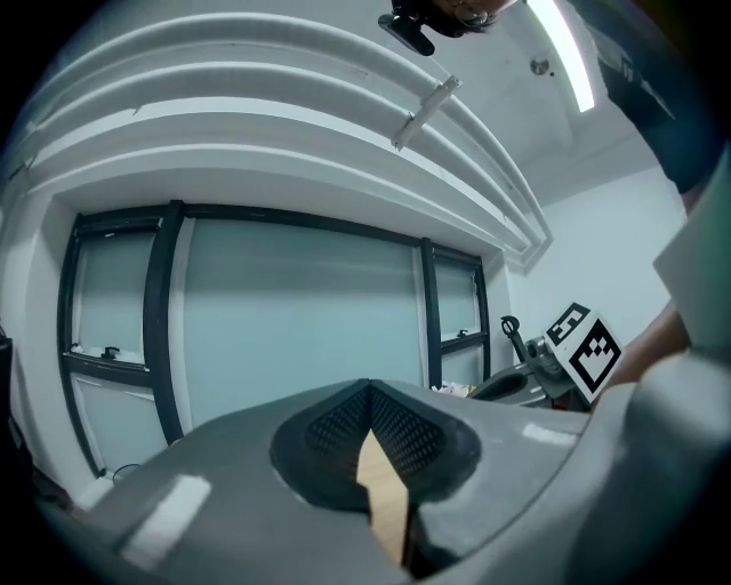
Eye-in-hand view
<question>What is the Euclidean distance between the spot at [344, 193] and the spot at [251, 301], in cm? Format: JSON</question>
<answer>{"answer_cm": 69.8}</answer>
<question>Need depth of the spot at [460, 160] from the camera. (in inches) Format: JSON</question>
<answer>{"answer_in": 28.6}</answer>
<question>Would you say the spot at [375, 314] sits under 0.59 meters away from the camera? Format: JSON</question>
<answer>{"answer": false}</answer>
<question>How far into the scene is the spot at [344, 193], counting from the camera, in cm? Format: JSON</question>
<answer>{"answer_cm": 75.8}</answer>
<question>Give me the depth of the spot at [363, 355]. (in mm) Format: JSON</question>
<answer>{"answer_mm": 1002}</answer>
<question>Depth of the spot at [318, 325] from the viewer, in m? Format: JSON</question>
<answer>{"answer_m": 0.905}</answer>
